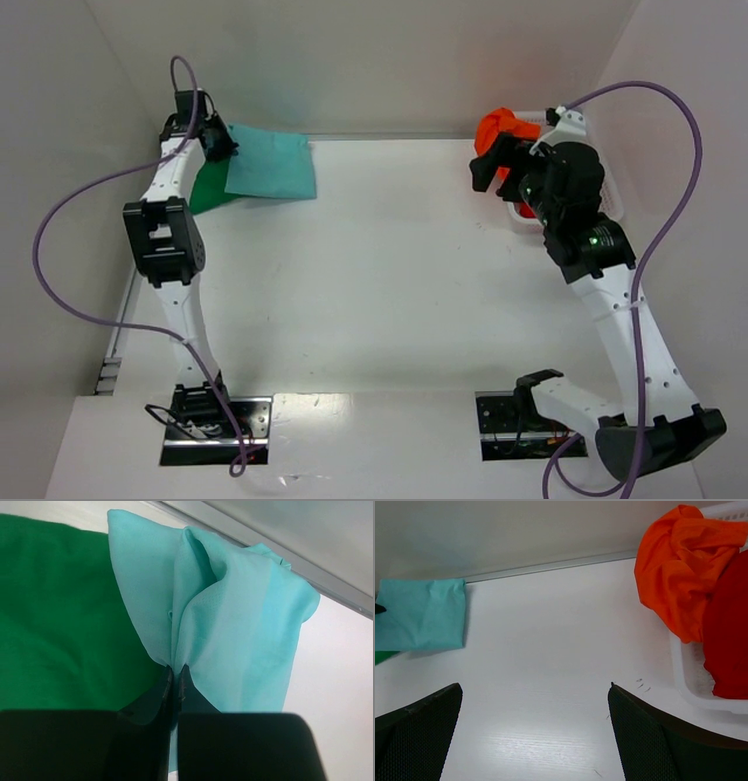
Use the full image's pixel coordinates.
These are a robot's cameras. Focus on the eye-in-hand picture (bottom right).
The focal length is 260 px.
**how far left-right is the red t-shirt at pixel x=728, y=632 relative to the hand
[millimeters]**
right by 272 mm

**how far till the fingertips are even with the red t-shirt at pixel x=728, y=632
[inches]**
approx. 7.3 in

